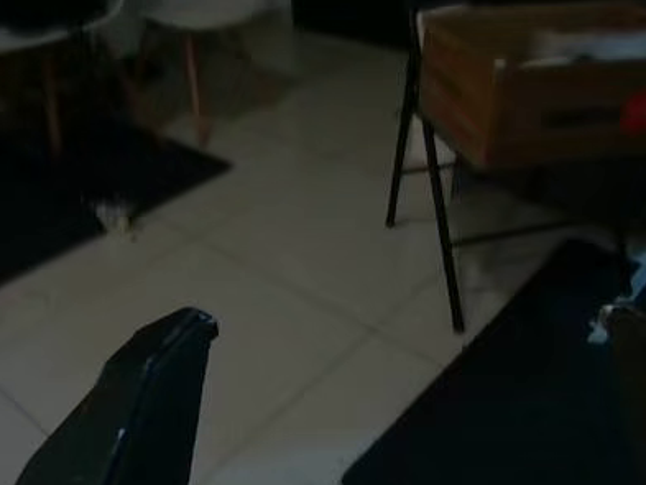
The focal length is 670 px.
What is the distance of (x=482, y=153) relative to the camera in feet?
3.509

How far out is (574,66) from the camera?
1.005 m

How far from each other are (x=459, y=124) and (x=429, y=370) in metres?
0.465

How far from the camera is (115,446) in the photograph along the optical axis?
0.074m

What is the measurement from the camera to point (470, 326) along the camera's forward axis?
1.366 metres

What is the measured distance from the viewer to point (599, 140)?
109.4cm

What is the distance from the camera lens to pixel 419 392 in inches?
48.32

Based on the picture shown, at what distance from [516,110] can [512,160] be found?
87mm

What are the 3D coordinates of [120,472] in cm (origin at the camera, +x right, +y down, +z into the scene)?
(-2.1, 2.4, 7.2)

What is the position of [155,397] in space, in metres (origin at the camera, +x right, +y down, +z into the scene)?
(-0.020, 0.018, 0.082)

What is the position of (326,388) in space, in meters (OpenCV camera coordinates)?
(0.007, 0.269, 1.254)

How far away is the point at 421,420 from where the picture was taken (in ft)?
3.862

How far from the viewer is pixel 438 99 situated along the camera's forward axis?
3.929 feet

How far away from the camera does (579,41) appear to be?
118.3cm
